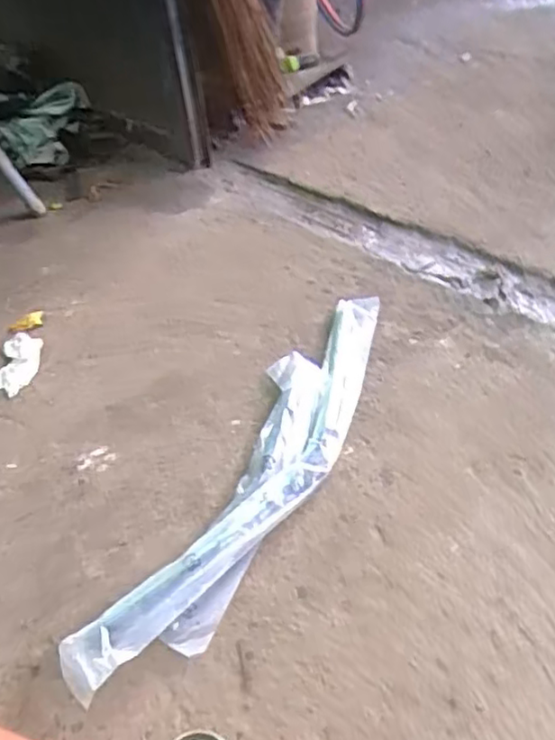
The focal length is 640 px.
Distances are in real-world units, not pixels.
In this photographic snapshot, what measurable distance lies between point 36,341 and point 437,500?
0.57 meters

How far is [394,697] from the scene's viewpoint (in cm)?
54.7

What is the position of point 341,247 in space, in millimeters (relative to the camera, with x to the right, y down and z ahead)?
(102, -197, 1026)

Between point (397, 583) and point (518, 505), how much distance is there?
15.7 centimetres

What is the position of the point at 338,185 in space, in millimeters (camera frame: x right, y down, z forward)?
(109, -330, 1140)

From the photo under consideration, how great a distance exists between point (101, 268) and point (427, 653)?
739 mm

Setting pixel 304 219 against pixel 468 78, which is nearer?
pixel 304 219

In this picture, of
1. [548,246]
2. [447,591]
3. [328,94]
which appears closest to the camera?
[447,591]

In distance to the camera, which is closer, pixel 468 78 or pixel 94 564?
pixel 94 564

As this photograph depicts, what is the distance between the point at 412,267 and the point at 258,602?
0.57 metres

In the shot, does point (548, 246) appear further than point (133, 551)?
Yes

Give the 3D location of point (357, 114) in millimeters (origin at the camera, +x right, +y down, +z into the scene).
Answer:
(167, -536, 1339)

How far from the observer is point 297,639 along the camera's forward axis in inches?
23.16

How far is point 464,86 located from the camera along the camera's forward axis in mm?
1367

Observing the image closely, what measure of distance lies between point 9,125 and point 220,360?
79.0 centimetres

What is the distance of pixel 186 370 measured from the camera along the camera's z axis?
33.94 inches

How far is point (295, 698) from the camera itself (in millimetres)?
550

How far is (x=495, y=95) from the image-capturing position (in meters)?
1.29

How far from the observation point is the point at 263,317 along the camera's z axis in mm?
899

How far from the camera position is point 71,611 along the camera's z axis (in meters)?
0.62

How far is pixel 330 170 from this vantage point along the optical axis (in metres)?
1.17

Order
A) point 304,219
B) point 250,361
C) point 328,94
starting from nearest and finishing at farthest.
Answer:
point 250,361 < point 304,219 < point 328,94

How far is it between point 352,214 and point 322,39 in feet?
3.02
